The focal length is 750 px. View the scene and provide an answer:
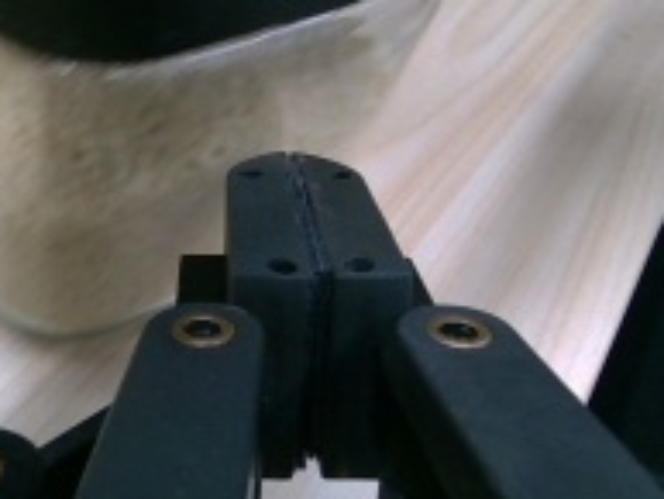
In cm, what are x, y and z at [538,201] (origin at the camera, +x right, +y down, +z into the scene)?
(4.8, -1.1, 18.2)

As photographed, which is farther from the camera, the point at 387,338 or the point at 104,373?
the point at 104,373

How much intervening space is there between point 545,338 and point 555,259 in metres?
0.02

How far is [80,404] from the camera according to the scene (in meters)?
0.12

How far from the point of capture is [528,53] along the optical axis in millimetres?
214

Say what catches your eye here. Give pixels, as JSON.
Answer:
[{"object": "jar", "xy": [77, 118]}]

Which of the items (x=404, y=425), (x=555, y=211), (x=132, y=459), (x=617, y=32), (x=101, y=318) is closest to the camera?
(x=132, y=459)

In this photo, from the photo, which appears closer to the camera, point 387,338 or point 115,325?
point 387,338

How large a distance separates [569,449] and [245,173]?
0.06 metres

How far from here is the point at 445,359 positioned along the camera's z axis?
73mm

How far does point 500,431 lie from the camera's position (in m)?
0.06

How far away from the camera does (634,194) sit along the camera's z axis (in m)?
0.19

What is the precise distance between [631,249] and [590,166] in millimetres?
24

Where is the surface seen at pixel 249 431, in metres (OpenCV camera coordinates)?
(-0.007, 0.015, 0.062)

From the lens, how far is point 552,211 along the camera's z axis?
0.596 feet

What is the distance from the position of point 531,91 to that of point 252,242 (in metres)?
0.14

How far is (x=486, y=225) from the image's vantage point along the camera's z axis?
0.567 ft

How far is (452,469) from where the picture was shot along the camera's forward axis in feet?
0.21
